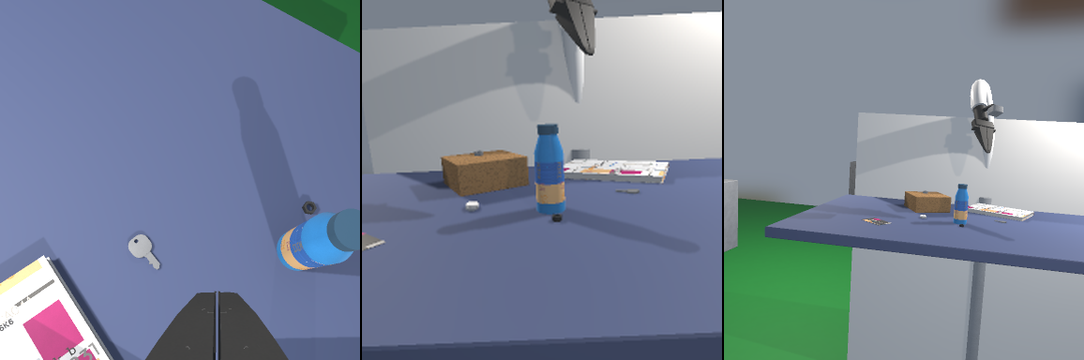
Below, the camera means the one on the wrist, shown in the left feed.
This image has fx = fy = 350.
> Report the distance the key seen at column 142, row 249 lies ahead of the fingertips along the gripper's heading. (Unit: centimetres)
20.4 cm.
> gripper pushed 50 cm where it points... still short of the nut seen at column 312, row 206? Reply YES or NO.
NO.
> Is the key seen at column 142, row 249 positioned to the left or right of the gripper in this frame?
Left.
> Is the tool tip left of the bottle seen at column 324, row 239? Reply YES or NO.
YES.
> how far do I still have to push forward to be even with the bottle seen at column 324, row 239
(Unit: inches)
5.2 in.
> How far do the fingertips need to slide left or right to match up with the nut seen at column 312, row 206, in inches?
Right by 4.1 in.
